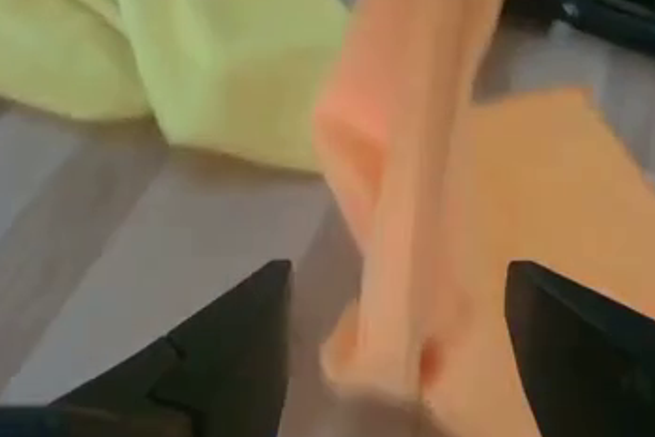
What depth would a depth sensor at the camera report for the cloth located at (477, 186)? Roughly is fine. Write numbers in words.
Thirty-three centimetres
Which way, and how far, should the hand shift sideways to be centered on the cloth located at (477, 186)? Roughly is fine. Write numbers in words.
Six centimetres to the right
